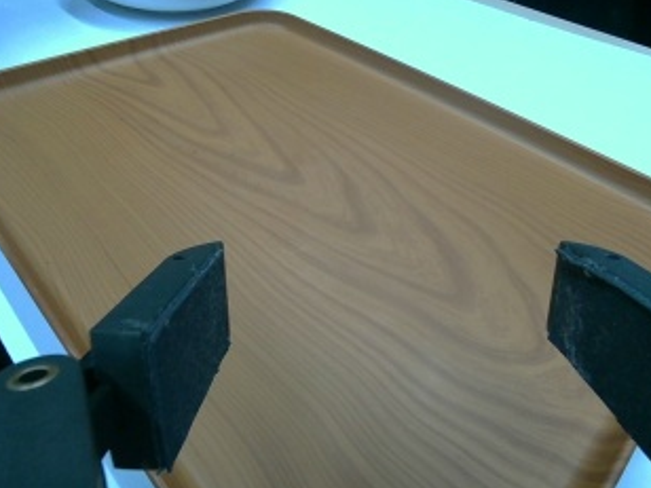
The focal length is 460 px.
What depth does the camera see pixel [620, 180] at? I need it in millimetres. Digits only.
247
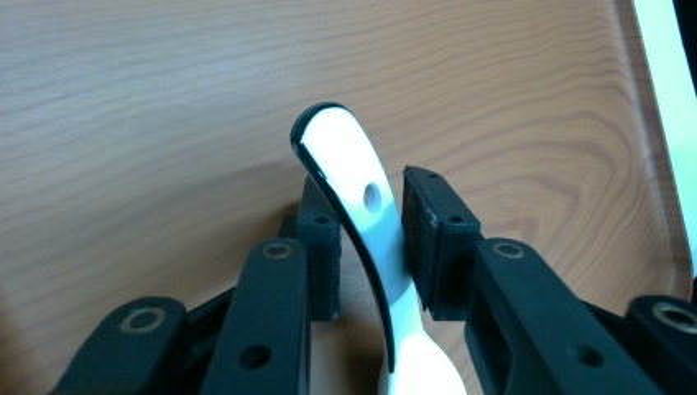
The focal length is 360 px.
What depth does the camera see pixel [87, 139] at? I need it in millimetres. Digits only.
85
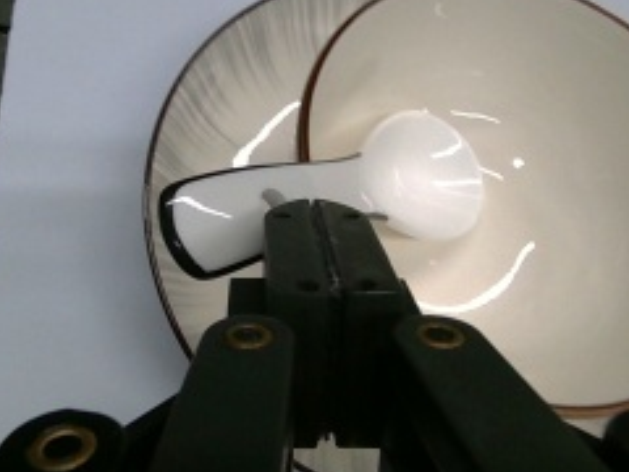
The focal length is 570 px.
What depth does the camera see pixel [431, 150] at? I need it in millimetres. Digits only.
178
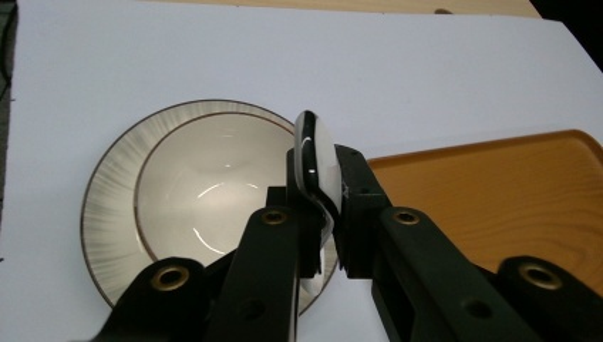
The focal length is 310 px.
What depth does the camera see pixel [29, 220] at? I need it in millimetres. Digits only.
214
